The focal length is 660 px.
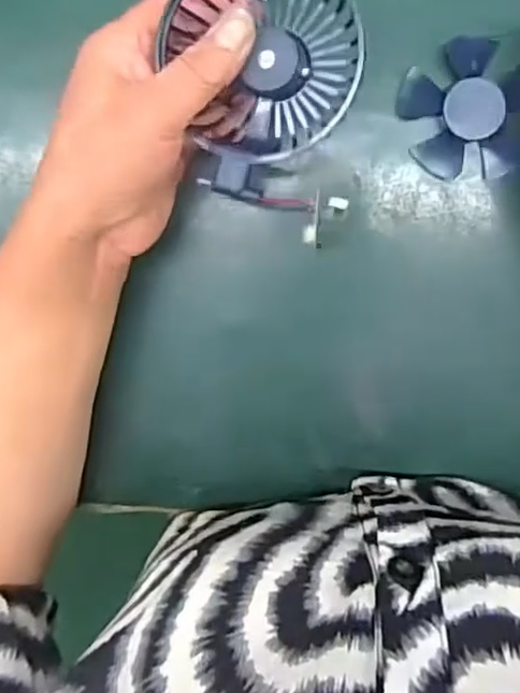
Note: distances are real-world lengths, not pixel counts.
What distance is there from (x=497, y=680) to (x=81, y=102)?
25.9 centimetres

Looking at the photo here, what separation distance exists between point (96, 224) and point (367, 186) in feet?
0.470

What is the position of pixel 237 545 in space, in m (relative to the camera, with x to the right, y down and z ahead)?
(-0.008, 0.079, 0.284)

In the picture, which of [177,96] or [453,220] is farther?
[453,220]

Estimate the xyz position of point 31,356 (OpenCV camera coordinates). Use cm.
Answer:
(-10.1, 0.3, 30.1)

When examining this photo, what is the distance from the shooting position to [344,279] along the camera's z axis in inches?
13.79

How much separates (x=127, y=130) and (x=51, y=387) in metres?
0.123

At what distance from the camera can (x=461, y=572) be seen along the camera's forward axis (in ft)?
0.851

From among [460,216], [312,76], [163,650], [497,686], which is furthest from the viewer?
[460,216]

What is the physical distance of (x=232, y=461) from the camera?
1.227 feet

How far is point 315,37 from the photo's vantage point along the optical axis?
27.8 centimetres

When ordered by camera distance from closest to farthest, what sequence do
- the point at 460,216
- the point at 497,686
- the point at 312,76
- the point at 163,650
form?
the point at 497,686, the point at 163,650, the point at 312,76, the point at 460,216

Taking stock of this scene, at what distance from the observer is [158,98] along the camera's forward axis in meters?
0.260

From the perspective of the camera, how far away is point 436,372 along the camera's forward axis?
0.363 metres

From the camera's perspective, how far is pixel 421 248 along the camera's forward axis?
0.347 m

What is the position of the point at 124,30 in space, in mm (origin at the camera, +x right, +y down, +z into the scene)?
(-58, -135, 268)

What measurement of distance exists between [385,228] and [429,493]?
138 millimetres

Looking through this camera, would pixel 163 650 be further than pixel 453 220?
No

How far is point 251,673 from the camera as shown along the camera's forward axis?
241 mm

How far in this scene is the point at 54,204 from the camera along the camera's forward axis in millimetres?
271

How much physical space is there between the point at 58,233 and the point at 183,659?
0.168 metres

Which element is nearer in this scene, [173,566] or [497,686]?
[497,686]

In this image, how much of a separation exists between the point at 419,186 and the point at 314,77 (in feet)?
0.290
